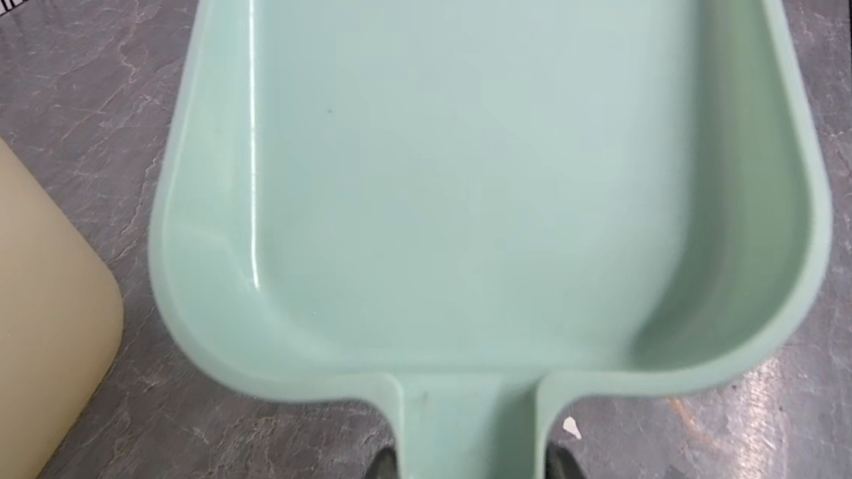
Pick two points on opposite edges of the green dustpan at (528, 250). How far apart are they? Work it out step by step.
Physical size: about 13.0 cm
Endpoints: (153, 278), (828, 228)
Apparent size = sqrt((828 - 153)^2 + (278 - 228)^2) = 677 px
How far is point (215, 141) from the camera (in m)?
0.125
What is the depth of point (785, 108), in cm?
10.9
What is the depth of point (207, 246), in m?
0.116
